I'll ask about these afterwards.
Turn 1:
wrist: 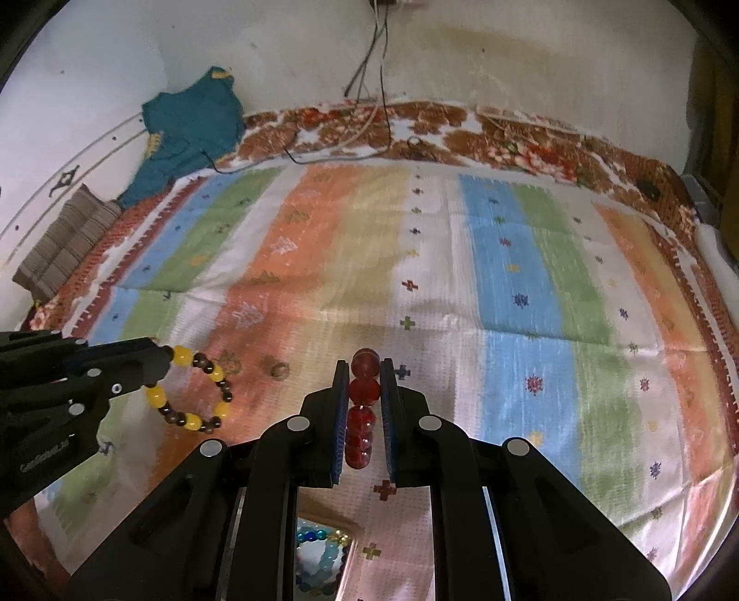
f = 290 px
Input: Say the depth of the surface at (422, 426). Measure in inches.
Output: ~3.0 inches
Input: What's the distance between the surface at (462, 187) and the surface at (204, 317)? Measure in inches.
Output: ~19.2 inches
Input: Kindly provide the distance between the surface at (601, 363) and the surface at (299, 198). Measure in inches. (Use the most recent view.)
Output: ~21.2 inches
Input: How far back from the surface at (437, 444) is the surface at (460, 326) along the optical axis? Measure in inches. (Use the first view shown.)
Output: ~8.7 inches
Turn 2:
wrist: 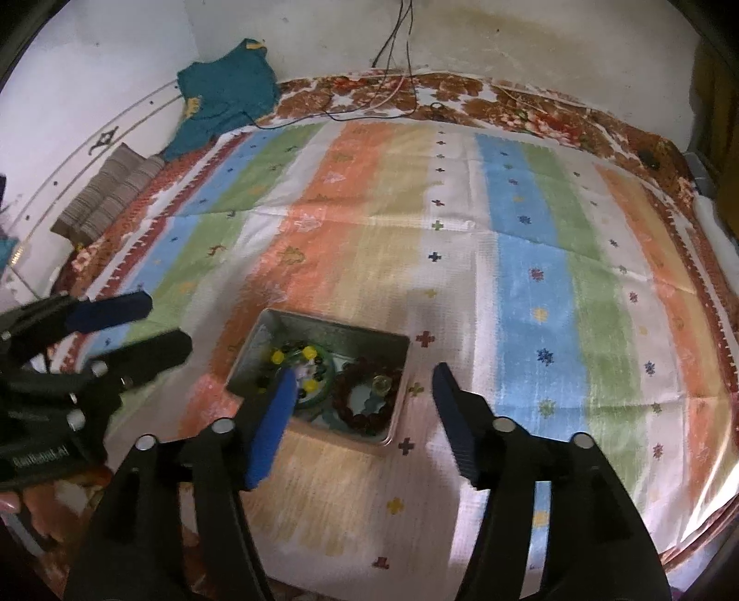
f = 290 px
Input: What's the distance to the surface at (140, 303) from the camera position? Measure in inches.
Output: ~5.2 inches
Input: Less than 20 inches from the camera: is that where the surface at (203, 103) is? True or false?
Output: false
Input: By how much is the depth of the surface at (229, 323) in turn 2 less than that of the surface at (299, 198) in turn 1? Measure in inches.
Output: 6.7 inches
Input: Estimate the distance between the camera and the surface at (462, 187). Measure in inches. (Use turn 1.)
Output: ~19.4 inches
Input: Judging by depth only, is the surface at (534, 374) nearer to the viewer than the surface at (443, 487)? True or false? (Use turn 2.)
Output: false
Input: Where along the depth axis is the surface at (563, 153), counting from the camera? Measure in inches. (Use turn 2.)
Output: ~20.9 inches
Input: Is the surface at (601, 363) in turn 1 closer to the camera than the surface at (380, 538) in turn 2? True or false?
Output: false
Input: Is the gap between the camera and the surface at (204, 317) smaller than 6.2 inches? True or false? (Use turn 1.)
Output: false
